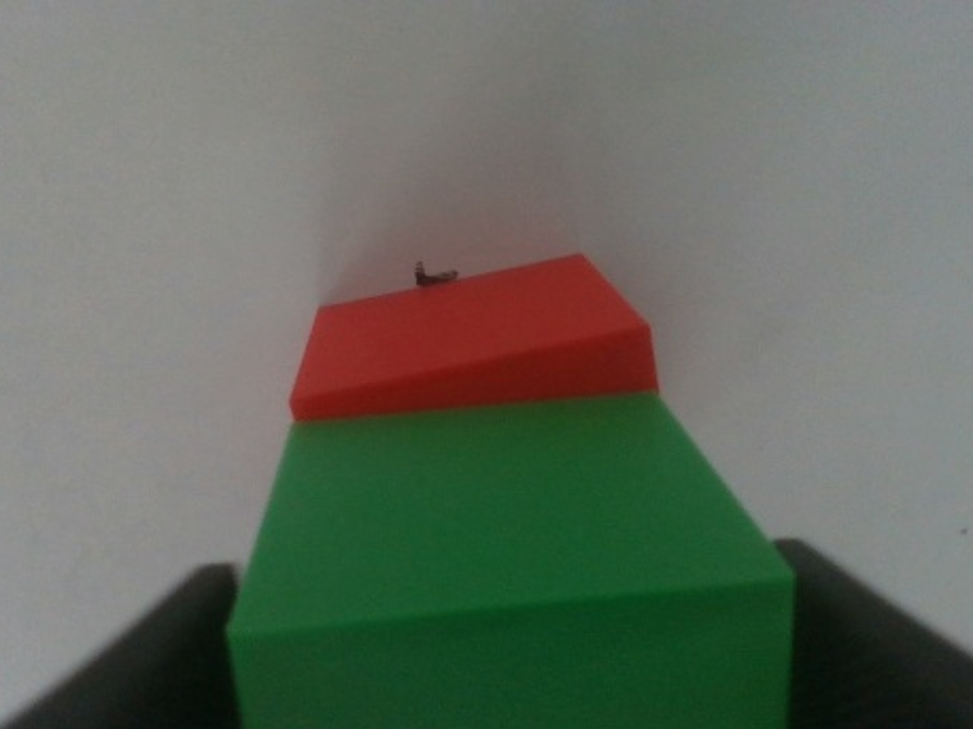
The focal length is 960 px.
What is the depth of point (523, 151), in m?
0.163
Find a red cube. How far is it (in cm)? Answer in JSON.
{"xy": [470, 345], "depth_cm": 13.3}
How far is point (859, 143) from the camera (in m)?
0.167
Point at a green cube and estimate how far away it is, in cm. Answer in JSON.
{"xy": [513, 574], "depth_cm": 9.2}
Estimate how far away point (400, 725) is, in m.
0.089
